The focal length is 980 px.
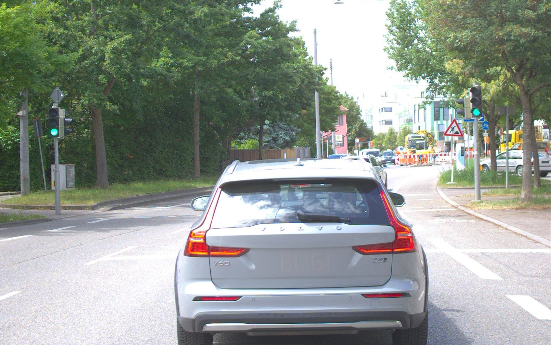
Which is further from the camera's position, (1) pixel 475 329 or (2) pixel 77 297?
(2) pixel 77 297

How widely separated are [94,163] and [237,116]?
13742 mm

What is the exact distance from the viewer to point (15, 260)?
16238 mm

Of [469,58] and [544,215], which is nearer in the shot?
[544,215]

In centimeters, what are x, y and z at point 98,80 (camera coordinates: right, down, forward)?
(-620, -310, 3471)

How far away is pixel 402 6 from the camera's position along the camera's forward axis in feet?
134

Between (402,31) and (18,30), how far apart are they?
20.5 metres

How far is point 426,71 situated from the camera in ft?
129

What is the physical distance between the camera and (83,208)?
3228 centimetres

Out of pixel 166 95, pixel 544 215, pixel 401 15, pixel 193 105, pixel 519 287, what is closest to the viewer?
pixel 519 287

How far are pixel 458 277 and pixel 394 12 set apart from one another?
29.2 m

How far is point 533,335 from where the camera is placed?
830 centimetres

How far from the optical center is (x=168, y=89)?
50.5 m

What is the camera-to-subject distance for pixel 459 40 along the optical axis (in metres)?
23.1

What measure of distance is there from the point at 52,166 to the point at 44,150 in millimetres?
809

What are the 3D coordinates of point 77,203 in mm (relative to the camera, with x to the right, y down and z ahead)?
(-6491, 1123, 32562)

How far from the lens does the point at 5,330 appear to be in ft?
29.8

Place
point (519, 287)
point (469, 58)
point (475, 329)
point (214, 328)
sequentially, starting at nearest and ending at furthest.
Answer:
point (214, 328), point (475, 329), point (519, 287), point (469, 58)

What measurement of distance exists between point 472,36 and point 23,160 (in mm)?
26189

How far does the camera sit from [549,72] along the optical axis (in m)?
24.3

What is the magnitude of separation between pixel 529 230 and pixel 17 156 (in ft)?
97.8

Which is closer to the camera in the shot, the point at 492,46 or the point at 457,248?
the point at 457,248

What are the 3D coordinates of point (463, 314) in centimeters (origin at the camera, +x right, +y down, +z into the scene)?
(179, 136, 926)
